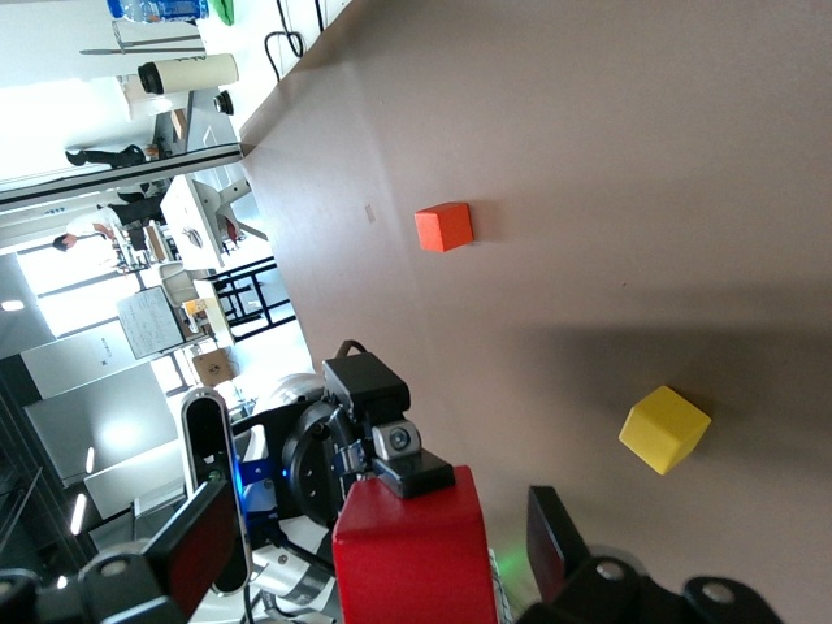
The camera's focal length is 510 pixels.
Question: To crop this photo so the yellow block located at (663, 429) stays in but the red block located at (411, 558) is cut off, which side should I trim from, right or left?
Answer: left

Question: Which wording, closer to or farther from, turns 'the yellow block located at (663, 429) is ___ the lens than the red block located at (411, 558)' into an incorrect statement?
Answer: closer to

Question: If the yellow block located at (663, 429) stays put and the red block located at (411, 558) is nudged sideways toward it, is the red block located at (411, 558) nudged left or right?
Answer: right

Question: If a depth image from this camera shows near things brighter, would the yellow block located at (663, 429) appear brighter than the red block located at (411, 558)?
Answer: no

